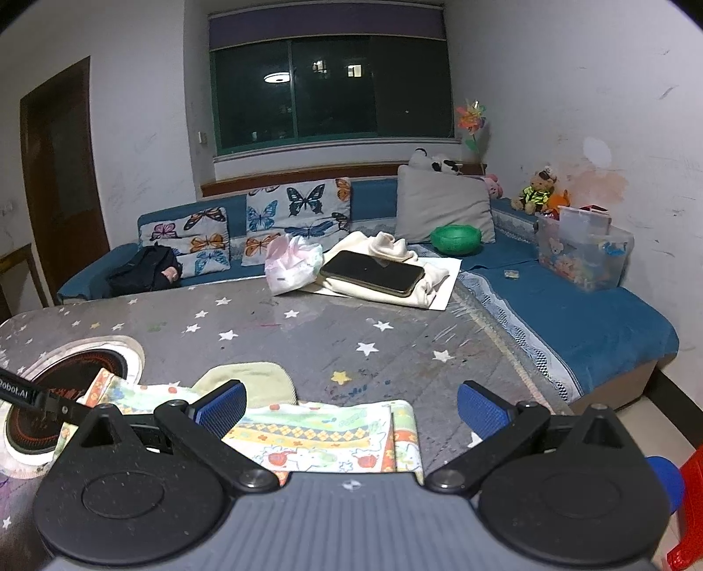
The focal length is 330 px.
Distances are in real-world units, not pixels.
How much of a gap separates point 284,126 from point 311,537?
9.494 feet

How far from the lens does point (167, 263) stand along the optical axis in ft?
4.872

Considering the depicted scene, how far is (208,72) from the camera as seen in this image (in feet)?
6.763

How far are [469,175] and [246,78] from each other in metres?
2.023

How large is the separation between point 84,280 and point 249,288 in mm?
1354

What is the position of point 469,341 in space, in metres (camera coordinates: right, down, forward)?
(0.147, 0.046, 0.385)

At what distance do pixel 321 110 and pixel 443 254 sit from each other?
172.7cm

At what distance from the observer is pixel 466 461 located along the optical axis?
0.061 m

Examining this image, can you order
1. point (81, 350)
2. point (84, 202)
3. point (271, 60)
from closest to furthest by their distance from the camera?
point (81, 350)
point (84, 202)
point (271, 60)

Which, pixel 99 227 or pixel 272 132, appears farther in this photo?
pixel 272 132

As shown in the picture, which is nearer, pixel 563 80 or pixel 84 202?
pixel 563 80

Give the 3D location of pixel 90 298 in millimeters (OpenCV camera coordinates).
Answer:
(-1278, -31, 1233)

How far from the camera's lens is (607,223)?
43.21 inches

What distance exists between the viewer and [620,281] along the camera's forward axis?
111.2 centimetres

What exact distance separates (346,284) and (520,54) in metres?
2.038

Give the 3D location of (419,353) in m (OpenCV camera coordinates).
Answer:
(0.080, 0.057, 0.371)

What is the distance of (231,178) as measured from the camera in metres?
2.355

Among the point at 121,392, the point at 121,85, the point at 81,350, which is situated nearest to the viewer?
the point at 121,392

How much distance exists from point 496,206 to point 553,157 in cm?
52.0

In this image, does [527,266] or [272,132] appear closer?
[527,266]

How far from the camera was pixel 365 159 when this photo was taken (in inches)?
96.25

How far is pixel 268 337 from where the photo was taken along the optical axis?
0.427 metres

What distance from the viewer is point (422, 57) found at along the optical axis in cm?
225.3
